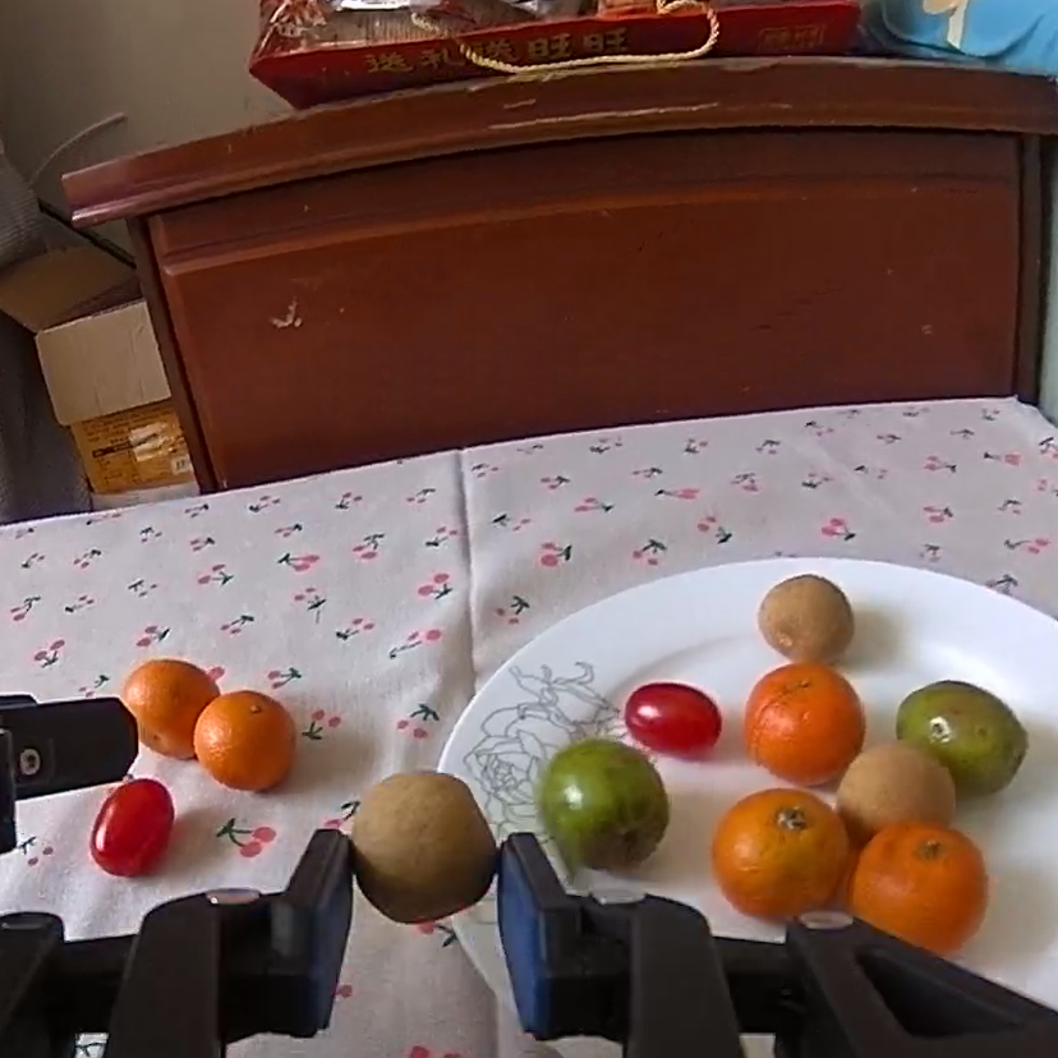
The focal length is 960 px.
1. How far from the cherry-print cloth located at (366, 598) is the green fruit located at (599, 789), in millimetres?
~162 mm
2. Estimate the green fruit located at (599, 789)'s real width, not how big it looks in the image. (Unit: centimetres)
~3.0 cm
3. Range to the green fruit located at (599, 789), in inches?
~8.3 in
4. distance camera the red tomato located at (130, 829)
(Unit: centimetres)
~25.2 cm
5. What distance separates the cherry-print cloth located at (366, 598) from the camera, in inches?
~13.9 in
